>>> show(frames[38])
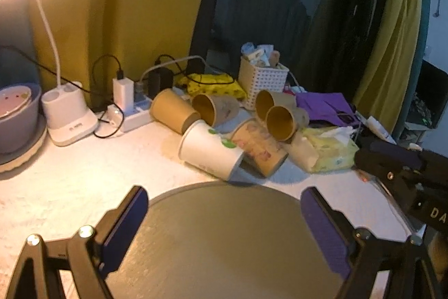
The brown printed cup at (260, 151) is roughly 5.1 cm across.
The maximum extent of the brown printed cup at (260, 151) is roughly 8.7 cm.
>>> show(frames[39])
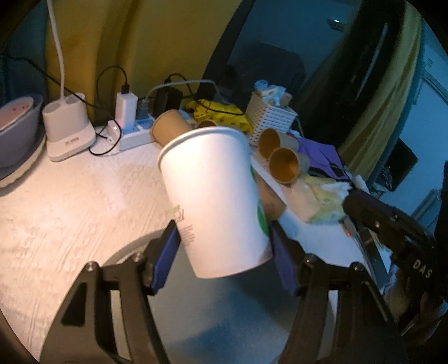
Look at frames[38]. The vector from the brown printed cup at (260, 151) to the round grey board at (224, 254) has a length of 15.8 cm.
